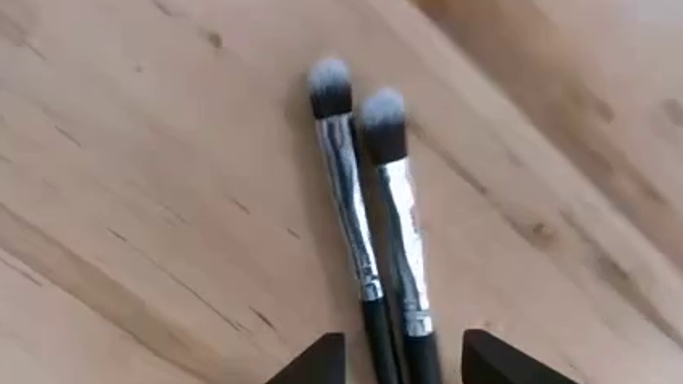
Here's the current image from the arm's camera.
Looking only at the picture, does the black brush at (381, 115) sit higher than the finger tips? Yes.
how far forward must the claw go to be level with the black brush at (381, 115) 13 mm.
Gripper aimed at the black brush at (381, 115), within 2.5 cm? no
